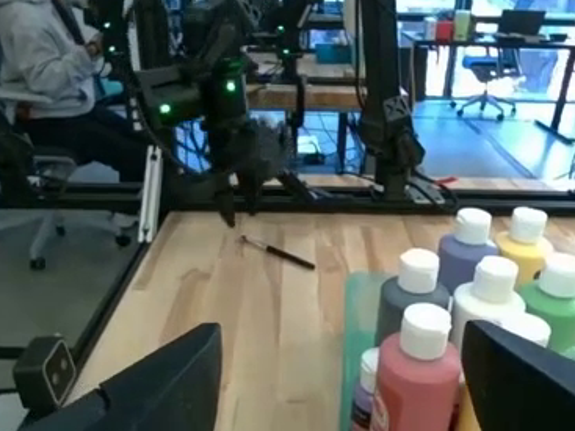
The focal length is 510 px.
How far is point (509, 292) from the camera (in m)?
0.346
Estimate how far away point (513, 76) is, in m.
4.666
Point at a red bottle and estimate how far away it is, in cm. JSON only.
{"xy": [419, 356], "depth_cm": 29.1}
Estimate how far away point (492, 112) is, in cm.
498.3
